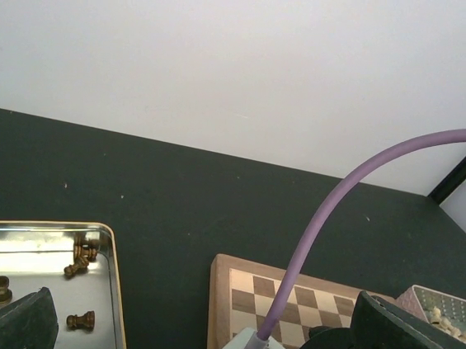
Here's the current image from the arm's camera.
Relative to the gripper, the board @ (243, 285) is on the right.
The remaining forward travel before the fingers are even with the board is 25.9 cm.
